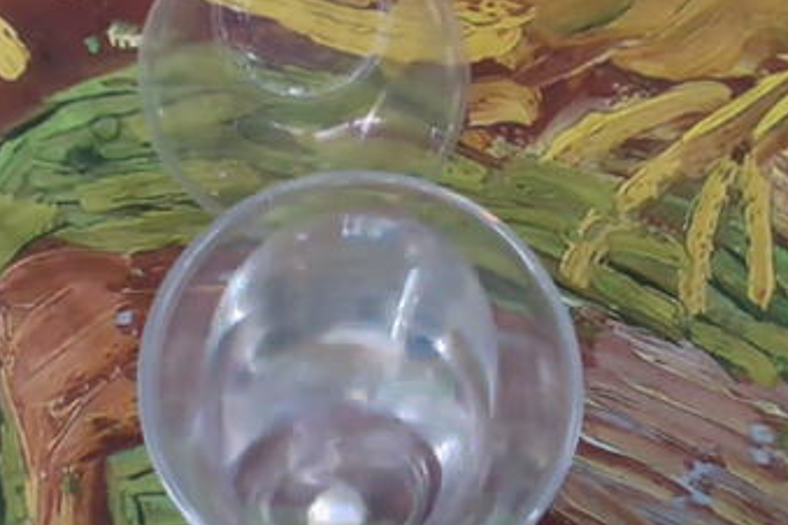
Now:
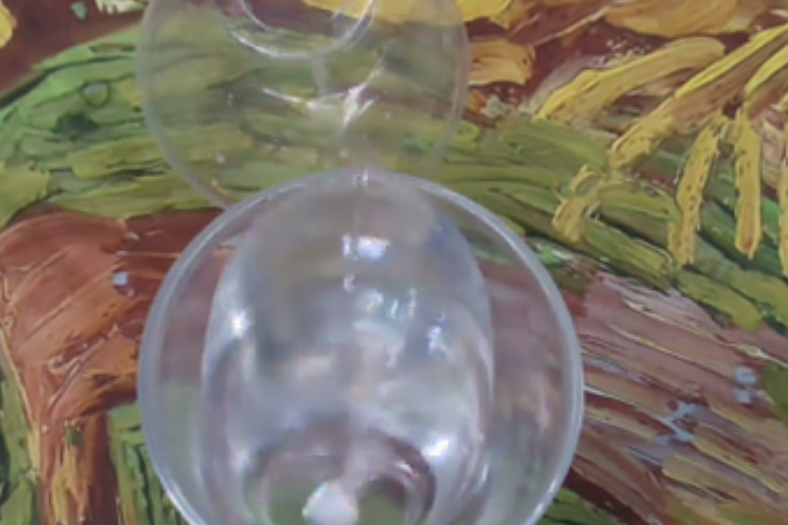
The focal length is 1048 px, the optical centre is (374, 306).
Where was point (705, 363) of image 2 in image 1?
[720, 420]
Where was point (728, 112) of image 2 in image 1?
[737, 157]
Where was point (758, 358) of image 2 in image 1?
[776, 416]
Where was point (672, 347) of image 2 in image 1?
[686, 402]
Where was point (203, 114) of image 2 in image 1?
[211, 151]
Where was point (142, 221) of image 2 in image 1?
[148, 257]
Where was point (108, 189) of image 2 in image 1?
[114, 223]
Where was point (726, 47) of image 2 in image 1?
[733, 91]
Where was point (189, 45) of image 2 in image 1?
[199, 80]
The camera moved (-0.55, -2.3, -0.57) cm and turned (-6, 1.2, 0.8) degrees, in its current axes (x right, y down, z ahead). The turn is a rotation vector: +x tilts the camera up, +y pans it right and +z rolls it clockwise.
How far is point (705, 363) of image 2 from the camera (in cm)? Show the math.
In image 1: (720, 420)
Lens distortion: small
With the camera's turn undone = (720, 420) rotated by (6, -1.2, -0.8) degrees = (695, 305)
Shift in y = 305 - 363 = -58 px
Pixels from centre = 305 - 306 = -1 px
Depth = (focal length * move down - pixels from centre * move ahead) / shift = (1048 * (-2.3) - (-1) * (-0.57)) / (-58) = (-2410.4 - 0.57) / (-58) = -2410.97 / (-58) = 41.6 cm
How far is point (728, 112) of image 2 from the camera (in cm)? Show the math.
In image 1: (737, 157)
Lens distortion: small
With the camera's turn undone = (737, 157) rotated by (6, -1.2, -0.8) degrees = (717, 39)
Shift in y = 39 - 112 = -73 px
Pixels from centre = 39 - 306 = -267 px
Depth = (focal length * move down - pixels from centre * move ahead) / shift = (1048 * (-2.3) - (-267) * (-0.57)) / (-73) = (-2410.4 - 152.19) / (-73) = -2562.59 / (-73) = 35.1 cm
